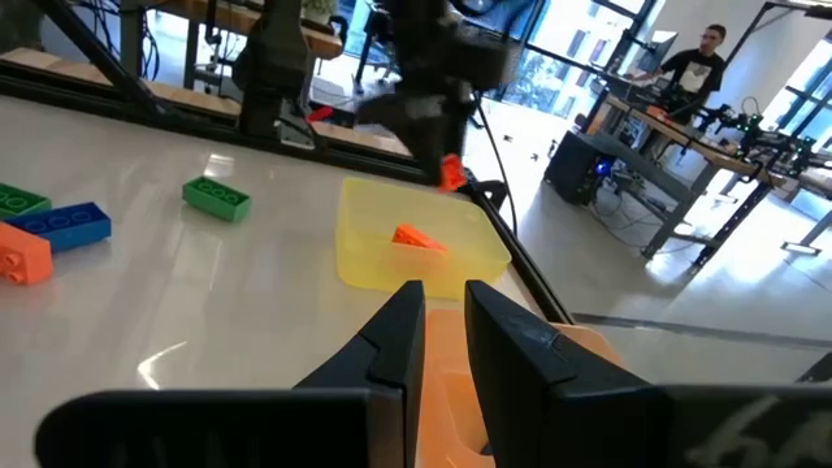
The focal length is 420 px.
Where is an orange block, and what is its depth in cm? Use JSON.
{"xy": [24, 248], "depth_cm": 30.0}
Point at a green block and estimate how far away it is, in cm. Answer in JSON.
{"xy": [215, 199], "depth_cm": 44.7}
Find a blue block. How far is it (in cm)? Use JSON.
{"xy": [73, 226], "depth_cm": 34.5}
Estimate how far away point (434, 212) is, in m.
0.545
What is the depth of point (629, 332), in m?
2.132
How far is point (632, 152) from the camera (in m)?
3.330
